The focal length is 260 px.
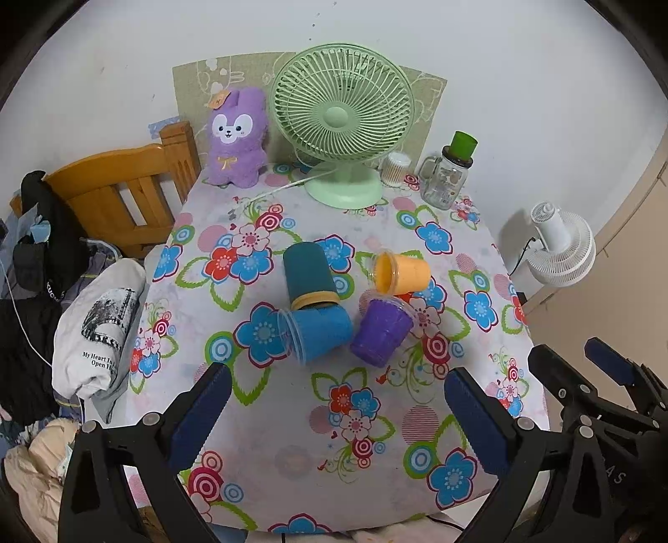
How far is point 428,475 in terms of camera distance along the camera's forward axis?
0.268 metres

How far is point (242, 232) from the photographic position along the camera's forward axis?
441 mm

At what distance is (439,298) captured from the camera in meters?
0.419

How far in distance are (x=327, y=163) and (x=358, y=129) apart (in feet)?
0.784

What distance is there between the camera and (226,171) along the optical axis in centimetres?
46.4

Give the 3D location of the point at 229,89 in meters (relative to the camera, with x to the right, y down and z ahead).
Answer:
(-0.223, -0.421, 0.377)

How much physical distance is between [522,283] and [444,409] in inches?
50.83

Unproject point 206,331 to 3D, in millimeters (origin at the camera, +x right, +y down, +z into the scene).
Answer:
(-191, 59, 340)

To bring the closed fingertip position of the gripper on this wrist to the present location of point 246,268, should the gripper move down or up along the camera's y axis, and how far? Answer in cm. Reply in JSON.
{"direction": "up", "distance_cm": 7.2}

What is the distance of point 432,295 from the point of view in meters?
0.419

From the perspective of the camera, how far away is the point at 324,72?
243 mm

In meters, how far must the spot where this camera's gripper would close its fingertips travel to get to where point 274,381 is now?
0.223

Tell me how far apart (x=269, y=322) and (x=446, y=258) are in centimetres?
34.7

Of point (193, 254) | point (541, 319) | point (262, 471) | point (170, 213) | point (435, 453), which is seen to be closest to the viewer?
point (262, 471)

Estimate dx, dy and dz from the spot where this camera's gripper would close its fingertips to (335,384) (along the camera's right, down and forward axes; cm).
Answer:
(0.0, 9.0, 19.7)

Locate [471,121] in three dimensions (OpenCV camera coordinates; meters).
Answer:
(0.336, -0.421, 0.469)

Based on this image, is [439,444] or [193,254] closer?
[439,444]

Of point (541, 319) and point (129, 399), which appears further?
point (541, 319)

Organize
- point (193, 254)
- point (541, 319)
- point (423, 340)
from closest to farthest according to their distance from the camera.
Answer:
1. point (423, 340)
2. point (193, 254)
3. point (541, 319)

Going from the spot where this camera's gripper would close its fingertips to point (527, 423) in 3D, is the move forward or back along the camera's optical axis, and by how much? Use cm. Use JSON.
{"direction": "back", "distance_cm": 7.0}

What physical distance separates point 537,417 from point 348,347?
380 millimetres

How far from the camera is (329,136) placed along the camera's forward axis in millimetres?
333

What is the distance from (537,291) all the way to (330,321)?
4.745 ft

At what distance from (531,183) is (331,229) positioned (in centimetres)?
71.6

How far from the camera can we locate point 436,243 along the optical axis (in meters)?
0.486

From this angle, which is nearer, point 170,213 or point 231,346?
point 231,346

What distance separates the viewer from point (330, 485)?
10.04 inches
